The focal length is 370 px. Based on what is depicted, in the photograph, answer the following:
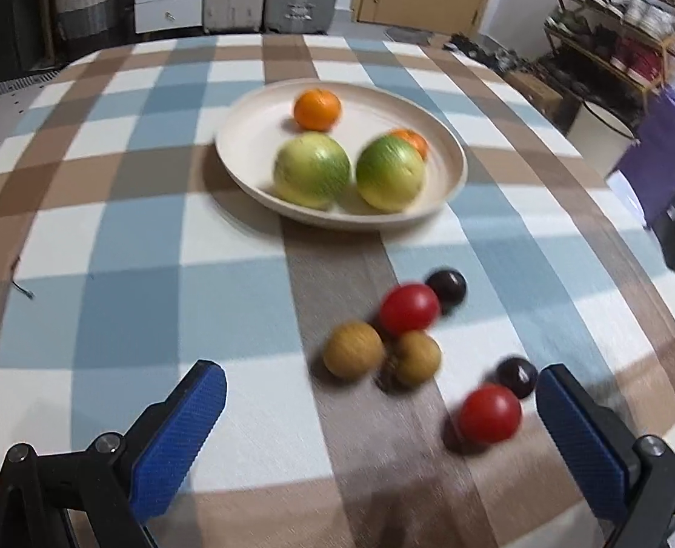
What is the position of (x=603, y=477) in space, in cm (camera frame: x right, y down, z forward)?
(5.7, 4.7, 5.8)

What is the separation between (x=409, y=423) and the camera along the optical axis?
0.569 feet

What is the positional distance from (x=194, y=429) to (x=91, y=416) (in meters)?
0.108

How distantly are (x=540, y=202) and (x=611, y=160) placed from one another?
1.113 meters

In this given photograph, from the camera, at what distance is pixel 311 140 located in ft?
0.718

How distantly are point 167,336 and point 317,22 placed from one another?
1.815m

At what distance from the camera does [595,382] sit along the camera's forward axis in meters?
0.196

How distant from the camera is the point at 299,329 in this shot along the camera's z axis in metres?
0.200

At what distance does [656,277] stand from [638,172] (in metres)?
1.150

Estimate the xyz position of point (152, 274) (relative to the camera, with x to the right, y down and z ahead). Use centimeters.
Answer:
(-11.2, 0.1, 20.6)

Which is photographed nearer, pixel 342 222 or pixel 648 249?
pixel 342 222

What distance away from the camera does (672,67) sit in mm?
845

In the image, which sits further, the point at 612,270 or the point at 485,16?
the point at 485,16

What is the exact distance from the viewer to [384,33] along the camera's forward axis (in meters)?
1.877

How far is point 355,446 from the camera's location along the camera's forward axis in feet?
0.538

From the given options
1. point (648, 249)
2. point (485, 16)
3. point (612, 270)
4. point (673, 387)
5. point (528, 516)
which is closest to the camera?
point (528, 516)

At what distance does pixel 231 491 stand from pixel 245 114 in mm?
275

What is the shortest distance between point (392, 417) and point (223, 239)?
0.146 meters

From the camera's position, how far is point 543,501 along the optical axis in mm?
148

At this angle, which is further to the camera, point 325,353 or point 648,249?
point 648,249

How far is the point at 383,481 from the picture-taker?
15.4cm

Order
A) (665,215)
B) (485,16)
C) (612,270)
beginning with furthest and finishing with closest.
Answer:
(485,16) > (665,215) > (612,270)

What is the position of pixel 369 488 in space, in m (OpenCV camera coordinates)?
(0.012, 0.099, 0.151)
